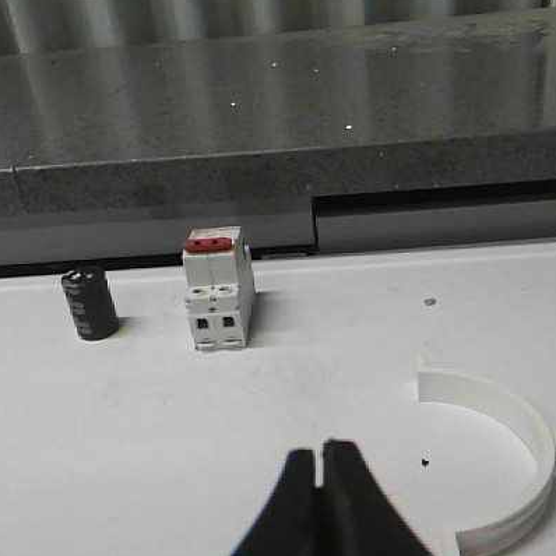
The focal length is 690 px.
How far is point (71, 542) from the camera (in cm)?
33.4
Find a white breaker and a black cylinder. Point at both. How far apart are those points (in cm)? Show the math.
White breaker: pixel (215, 253), depth ≈ 45.1 cm
Black cylinder: pixel (85, 285), depth ≈ 47.5 cm
Gap in the image plane ≈ 9.5 cm
Depth gap = 47.5 − 45.1 = 2.4 cm
Straight-line distance = √(gap in the image plane² + depth gap²) = √(9.5² + 2.4²) = 9.8 cm
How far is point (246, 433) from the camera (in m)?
0.392
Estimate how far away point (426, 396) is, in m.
0.402
